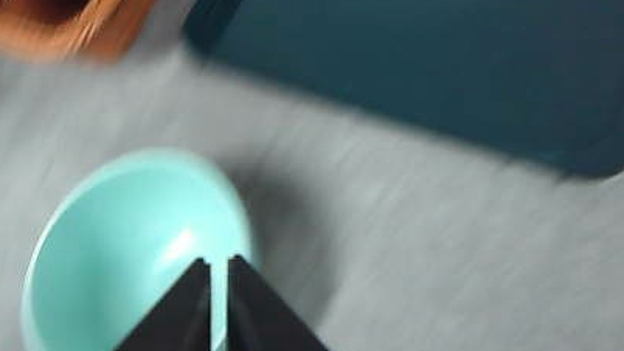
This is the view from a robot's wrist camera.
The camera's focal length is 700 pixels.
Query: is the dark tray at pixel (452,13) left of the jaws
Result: No.
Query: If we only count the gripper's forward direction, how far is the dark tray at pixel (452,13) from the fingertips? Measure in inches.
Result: About 10.7 in, forward only.
